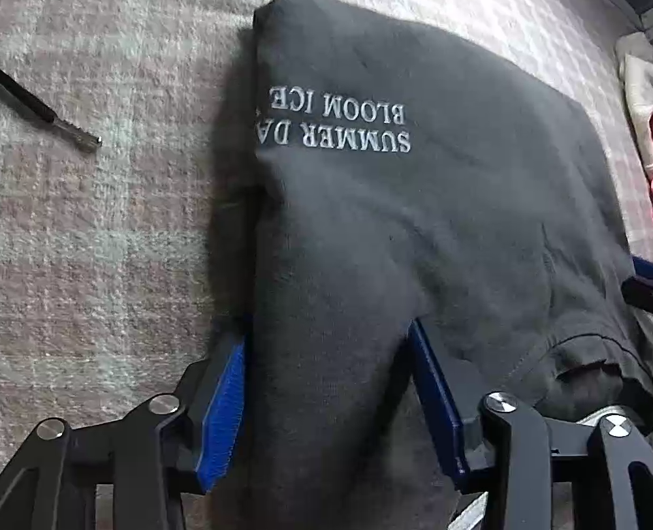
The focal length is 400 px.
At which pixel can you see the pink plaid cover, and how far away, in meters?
(47, 40), 0.101 meters

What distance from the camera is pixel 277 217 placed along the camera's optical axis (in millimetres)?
108

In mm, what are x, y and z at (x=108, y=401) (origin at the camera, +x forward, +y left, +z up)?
(96, 61, -40)

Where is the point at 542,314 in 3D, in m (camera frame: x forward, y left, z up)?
(0.159, -0.095, -0.025)

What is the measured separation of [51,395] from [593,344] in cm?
22.4

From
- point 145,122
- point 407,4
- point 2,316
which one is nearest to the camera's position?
point 2,316

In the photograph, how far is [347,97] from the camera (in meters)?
0.129

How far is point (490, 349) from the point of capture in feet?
0.465

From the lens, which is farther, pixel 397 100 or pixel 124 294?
pixel 397 100

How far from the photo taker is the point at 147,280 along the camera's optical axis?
0.353 feet

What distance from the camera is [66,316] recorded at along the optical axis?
9.6 cm

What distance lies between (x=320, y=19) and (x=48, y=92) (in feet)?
0.335

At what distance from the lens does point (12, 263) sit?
0.297 feet

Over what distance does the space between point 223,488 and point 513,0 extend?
0.350m

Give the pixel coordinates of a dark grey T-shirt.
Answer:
[406,197]

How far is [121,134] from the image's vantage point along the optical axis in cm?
11.0

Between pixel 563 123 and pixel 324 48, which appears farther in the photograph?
pixel 563 123

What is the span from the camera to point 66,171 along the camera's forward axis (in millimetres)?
101

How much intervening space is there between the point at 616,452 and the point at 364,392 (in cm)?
7.0
